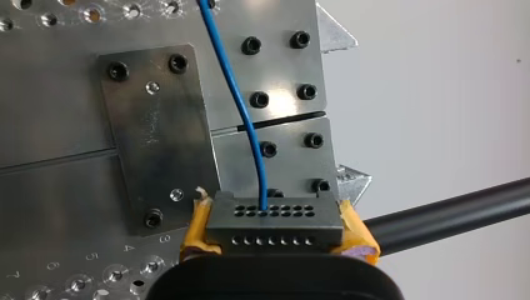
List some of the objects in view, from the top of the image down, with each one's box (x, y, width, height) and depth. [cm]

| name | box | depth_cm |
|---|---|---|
| dark metal plate | [0, 0, 326, 168] | 19.2 |
| silver metal bracket | [316, 2, 43, 52] | 24.0 |
| black hex bolt | [290, 31, 20, 18] | 22.0 |
| black hex bolt | [241, 36, 20, 19] | 21.3 |
| dark metal plate | [98, 45, 121, 190] | 20.1 |
| black hex bolt | [169, 54, 20, 20] | 19.9 |
| black hex bolt | [108, 61, 22, 21] | 19.3 |
| black hex bolt | [298, 84, 20, 16] | 22.6 |
| black hex bolt | [250, 91, 19, 18] | 21.9 |
| dark metal plate | [214, 118, 124, 80] | 23.1 |
| black hex bolt | [304, 132, 20, 17] | 23.1 |
| black hex bolt | [260, 141, 18, 18] | 22.4 |
| silver metal bracket | [338, 165, 34, 41] | 25.8 |
| black rod | [365, 178, 165, 77] | 29.4 |
| black hex bolt | [311, 179, 20, 13] | 23.4 |
| black hex bolt | [268, 189, 17, 9] | 22.7 |
| black hex bolt | [144, 209, 18, 20] | 21.0 |

